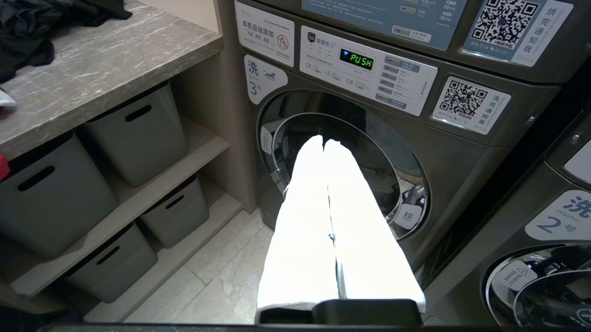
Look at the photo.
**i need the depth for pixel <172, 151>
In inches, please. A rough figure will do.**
40 inches

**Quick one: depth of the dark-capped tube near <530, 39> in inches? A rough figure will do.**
The camera can't see the dark-capped tube from here.

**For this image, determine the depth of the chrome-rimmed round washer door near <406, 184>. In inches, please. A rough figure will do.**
28 inches

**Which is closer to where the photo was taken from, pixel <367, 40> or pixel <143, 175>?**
pixel <367, 40>

